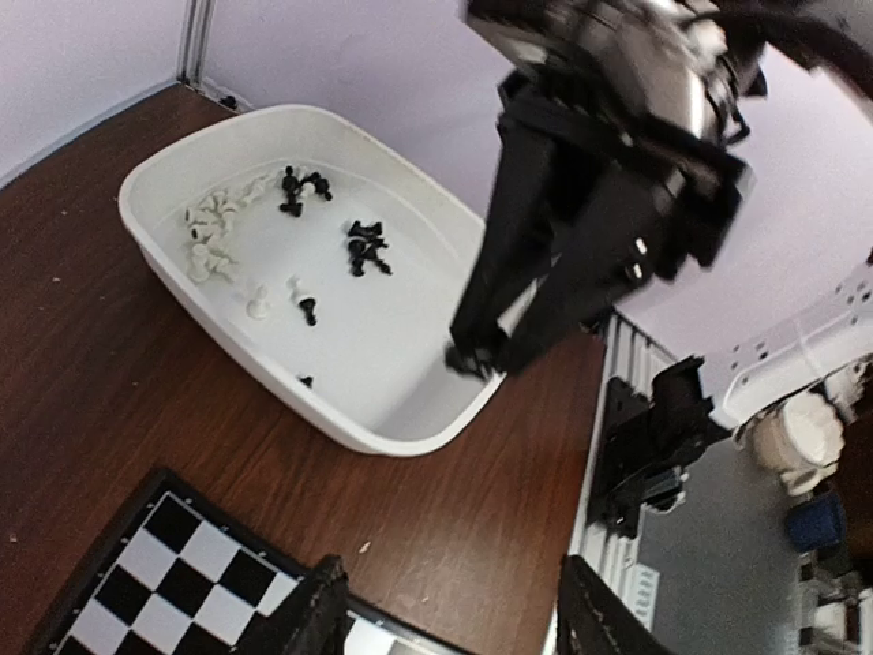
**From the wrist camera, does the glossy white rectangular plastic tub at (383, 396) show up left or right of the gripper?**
Left

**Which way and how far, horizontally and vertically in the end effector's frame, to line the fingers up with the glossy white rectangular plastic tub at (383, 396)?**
Left: 6.1 centimeters; down: 12.2 centimeters

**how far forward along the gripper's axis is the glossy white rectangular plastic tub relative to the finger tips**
28.1 centimeters

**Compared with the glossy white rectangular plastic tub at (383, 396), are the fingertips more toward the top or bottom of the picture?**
Bottom

